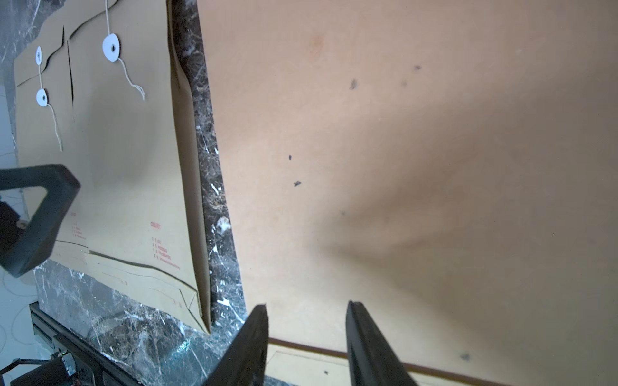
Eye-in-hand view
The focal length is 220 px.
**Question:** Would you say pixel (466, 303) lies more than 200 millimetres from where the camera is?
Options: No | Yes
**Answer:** No

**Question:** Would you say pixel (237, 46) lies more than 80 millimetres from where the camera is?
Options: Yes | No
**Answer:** Yes

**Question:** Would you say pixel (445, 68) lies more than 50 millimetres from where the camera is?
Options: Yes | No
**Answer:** Yes

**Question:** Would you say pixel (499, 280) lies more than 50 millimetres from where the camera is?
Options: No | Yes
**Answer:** Yes

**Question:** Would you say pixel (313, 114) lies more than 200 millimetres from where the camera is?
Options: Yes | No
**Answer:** No

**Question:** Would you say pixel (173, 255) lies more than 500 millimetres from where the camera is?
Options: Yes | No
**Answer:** No

